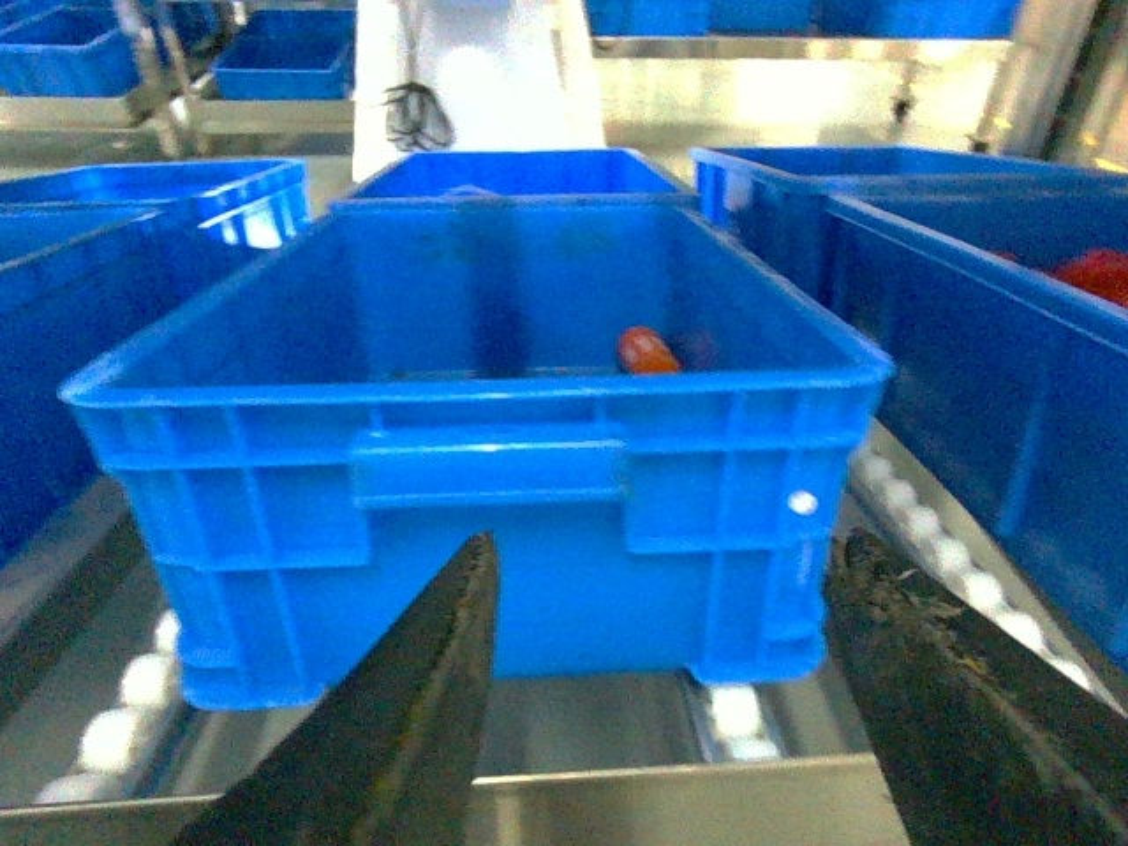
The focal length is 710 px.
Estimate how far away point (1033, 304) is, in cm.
39.5
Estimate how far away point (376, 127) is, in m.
1.398
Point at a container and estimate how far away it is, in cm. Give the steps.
Position in the image: (275, 415)
Opposite edges: (103, 465), (867, 425)
Size in the image = √((867 - 103)² + (465 - 425)²) = 765 px
Real size ≈ 29.8 cm
Distance from the camera = focal length · real size / size in the image = 710 · 29.8 / 765 = 27.7 cm
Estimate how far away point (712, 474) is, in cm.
28.5
